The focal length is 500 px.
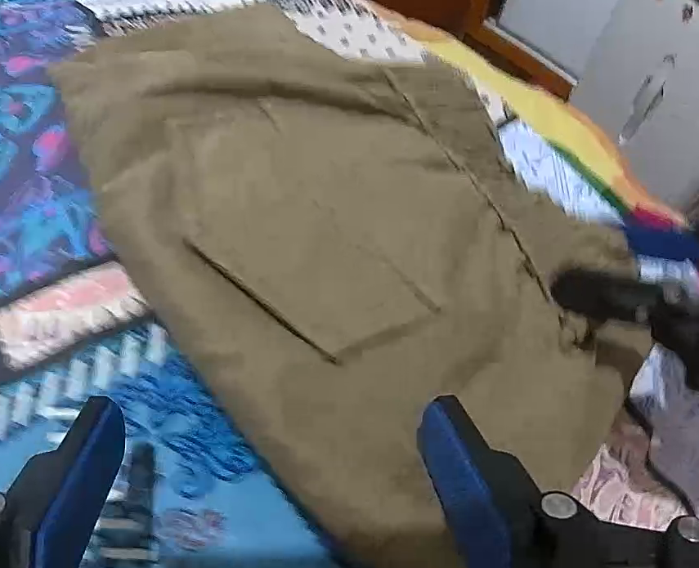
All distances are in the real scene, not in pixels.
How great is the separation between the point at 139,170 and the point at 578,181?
10.75 inches

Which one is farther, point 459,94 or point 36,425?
point 459,94

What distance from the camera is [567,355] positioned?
17.7 cm

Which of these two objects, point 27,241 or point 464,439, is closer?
point 464,439

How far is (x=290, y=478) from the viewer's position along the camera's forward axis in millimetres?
127

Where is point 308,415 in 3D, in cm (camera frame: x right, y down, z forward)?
(-1.1, 3.6, 13.6)

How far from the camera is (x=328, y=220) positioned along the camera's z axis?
173 mm

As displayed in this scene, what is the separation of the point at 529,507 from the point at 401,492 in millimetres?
55

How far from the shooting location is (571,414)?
16.2cm

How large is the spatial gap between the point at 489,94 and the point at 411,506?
0.991ft

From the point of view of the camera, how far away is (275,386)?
0.455ft

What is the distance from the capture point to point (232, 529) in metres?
0.12

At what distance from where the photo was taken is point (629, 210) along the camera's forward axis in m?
0.31

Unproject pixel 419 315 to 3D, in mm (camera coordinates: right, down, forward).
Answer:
(23, 10, 162)

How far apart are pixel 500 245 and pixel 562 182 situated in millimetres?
149

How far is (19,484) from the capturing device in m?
0.07

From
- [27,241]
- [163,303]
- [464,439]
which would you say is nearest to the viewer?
[464,439]
